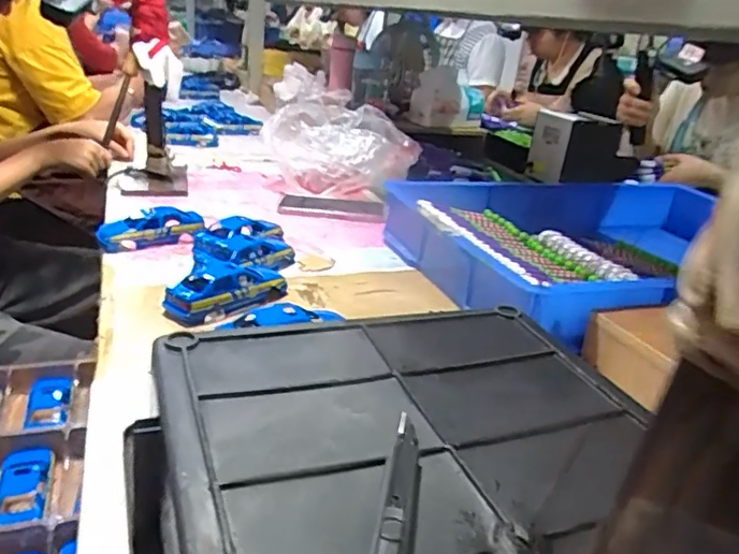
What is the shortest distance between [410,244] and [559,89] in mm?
1597

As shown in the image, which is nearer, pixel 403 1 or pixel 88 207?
pixel 403 1

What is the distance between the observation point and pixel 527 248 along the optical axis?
781 millimetres

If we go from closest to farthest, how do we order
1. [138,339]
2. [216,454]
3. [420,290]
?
[216,454] → [138,339] → [420,290]

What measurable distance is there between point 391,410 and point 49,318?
1.033 m

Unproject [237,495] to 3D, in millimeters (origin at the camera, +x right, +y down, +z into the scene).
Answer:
(-58, 97, 269)

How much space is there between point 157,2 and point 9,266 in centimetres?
56.9

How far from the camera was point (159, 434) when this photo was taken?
0.312 m

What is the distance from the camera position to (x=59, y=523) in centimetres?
60.5

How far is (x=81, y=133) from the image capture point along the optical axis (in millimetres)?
1094

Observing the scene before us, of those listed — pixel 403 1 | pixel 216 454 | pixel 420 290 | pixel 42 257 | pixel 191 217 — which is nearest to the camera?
pixel 216 454

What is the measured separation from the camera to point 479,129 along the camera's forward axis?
1.527m

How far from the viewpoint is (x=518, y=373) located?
0.396 metres

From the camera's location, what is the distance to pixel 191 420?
31.4cm

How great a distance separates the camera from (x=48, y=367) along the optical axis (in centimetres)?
83.4

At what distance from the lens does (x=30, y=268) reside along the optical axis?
114.9cm

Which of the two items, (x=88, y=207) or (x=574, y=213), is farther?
(x=88, y=207)

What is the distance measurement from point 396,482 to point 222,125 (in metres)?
1.287

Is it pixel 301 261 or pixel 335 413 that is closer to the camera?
pixel 335 413

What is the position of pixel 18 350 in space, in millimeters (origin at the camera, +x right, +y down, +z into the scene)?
(-513, 108, 890)

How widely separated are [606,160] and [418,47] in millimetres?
652

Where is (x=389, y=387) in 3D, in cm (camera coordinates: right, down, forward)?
(1.2, 6.6, 36.5)

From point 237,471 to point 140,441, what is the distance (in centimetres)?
6.7
